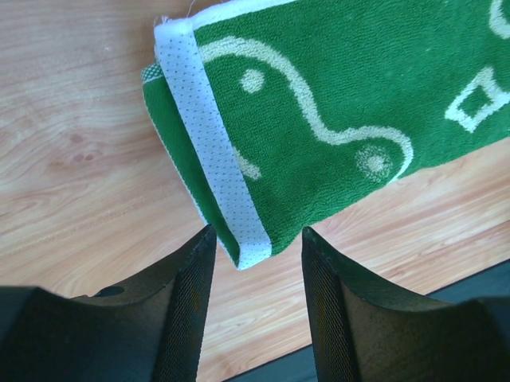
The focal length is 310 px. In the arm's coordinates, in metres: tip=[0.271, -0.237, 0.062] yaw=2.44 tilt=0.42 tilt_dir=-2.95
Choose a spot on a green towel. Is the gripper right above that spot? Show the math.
Green towel: pixel (289, 107)
Spot straight below the gripper: (255, 229)
Gap right in the picture ≈ 0.026 m
Gap up in the picture ≈ 0.052 m
Picture right, in the arm's axes = (cos(yaw), sin(yaw)) = (cos(2.44), sin(2.44)) = (-0.764, 0.645)
Picture up, in the arm's axes = (-sin(yaw), cos(yaw)) = (-0.645, -0.764)
Move = gap right * picture right + gap up * picture up = 0.026 * (-0.764, 0.645) + 0.052 * (-0.645, -0.764) = (-0.053, -0.023) m
Goal = tip + move = (0.271, -0.237) + (-0.053, -0.023) = (0.218, -0.260) m
Distance to move = sqrt((-0.053)^2 + (-0.023)^2) = 0.058 m
Lined up (within 0.02 m)? 0.058 >= 0.02, so no
